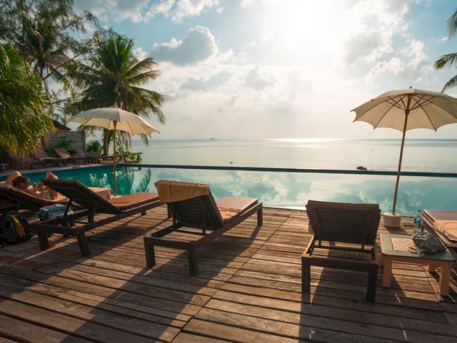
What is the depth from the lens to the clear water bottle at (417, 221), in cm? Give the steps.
Edge pixels: (417, 210), (417, 232)
Physical size across the view ≈ 33.6 cm
Size in the image = 232 − 210 = 22 px
Focal length ≈ 290 px
Distance from the camera = focal length × physical size / size in the image = 290 × 33.6 / 22 = 442.9 cm
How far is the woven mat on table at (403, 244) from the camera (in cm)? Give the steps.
Edge pixels: (391, 243), (413, 245)
Physical size across the view ≈ 21.7 cm
Size in the image = √((413 − 391)² + (245 − 243)²) = 22 px
Distance from the camera = focal length × physical size / size in the image = 290 × 21.7 / 22 = 286.0 cm
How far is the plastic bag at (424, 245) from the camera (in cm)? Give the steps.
Edge pixels: (407, 248), (445, 248)
Physical size across the view ≈ 33.6 cm
Size in the image = 445 − 407 = 38 px
Distance from the camera = focal length × physical size / size in the image = 290 × 33.6 / 38 = 256.4 cm
